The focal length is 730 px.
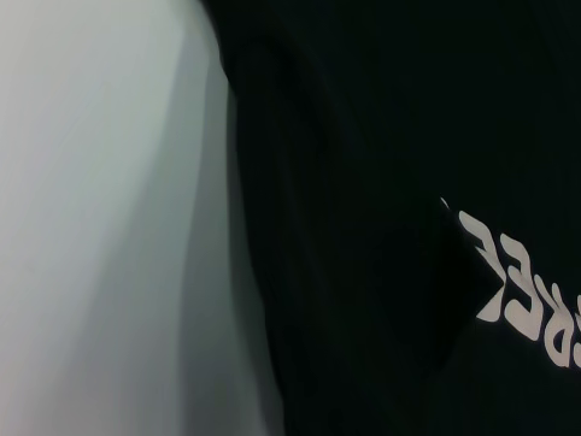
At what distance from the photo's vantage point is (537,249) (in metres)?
0.42

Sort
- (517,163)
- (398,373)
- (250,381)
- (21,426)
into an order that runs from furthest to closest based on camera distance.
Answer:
(517,163)
(398,373)
(250,381)
(21,426)

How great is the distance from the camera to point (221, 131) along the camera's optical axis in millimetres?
252

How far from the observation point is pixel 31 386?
17.9 cm

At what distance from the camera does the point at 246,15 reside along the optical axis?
0.847ft

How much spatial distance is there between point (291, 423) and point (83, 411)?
2.99 inches

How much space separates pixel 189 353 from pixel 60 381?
0.143 feet

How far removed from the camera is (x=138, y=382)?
0.20m

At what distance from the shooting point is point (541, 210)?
44.1 centimetres

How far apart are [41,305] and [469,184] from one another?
253mm

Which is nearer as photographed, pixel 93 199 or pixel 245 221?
pixel 93 199

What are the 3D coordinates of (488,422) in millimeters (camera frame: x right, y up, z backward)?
(88, -91, -334)

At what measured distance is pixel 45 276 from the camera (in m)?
0.19

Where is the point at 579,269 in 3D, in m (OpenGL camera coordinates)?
(0.176, -0.031, -0.461)

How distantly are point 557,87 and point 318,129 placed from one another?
306mm

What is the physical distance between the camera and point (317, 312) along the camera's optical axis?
0.798 ft

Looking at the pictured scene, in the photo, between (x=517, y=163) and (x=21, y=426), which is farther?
(x=517, y=163)

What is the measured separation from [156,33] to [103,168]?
5.6 cm

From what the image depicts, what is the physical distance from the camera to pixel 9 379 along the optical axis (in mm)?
175

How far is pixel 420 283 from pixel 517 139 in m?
0.18

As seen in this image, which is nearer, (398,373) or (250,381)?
(250,381)

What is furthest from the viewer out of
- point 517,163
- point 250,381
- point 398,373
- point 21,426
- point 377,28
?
point 517,163

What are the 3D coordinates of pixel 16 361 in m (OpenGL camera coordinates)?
(-0.067, -0.035, -0.177)
